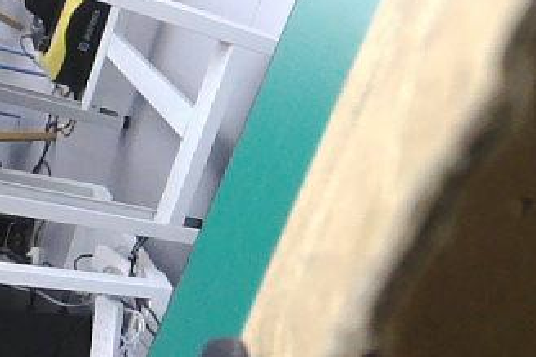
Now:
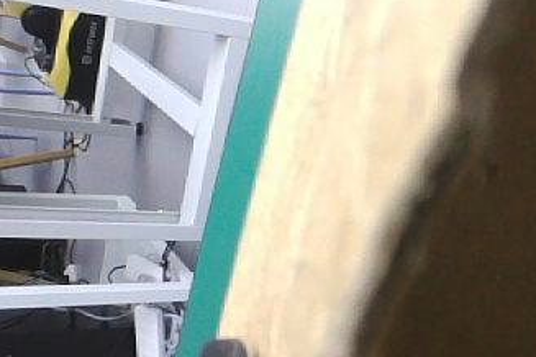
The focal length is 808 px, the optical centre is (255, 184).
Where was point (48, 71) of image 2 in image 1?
[43, 51]
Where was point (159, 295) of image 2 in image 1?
[124, 289]
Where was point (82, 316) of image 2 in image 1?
[42, 299]
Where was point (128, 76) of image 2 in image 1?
[124, 68]
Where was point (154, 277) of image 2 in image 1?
[121, 271]
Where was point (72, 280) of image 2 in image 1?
[36, 262]
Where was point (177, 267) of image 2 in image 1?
[145, 264]
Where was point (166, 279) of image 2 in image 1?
[132, 274]
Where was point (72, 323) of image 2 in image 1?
[31, 304]
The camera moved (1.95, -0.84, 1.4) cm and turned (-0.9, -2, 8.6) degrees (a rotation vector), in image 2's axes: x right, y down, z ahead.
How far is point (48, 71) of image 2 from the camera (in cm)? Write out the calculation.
In image 1: (43, 51)
Lens distortion: small
Corrected for the turn = (43, 51) rotated by (0.9, 2, -8.6) degrees = (54, 70)
Parallax in x = 54 − 48 = 6 px, too small to triangulate
Depth by eye ≈ 363.4 cm
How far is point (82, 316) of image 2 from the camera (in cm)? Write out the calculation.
In image 1: (42, 299)
Lens distortion: small
Corrected for the turn = (42, 299) rotated by (0.9, 2, -8.6) degrees = (91, 313)
Parallax in x = 91 − 82 = 9 px, too small to triangulate
Depth by eye ≈ 238.3 cm
